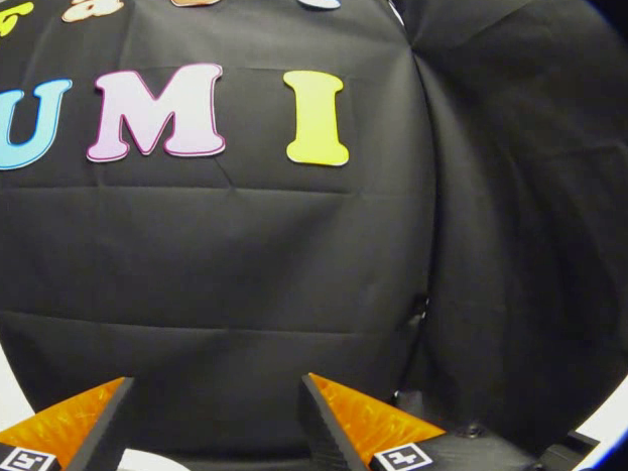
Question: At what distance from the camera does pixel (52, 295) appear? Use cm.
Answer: Pixel (52, 295) appears at a camera distance of 60.0 cm.

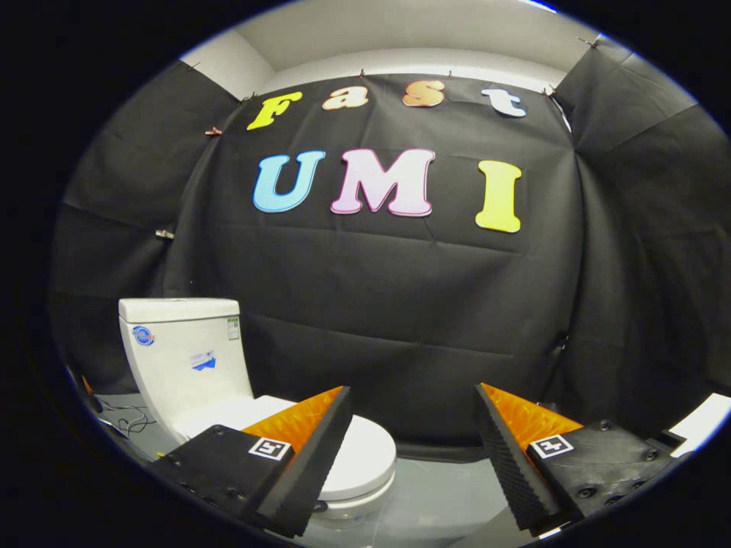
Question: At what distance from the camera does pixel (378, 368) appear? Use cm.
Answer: Pixel (378, 368) appears at a camera distance of 74.4 cm.

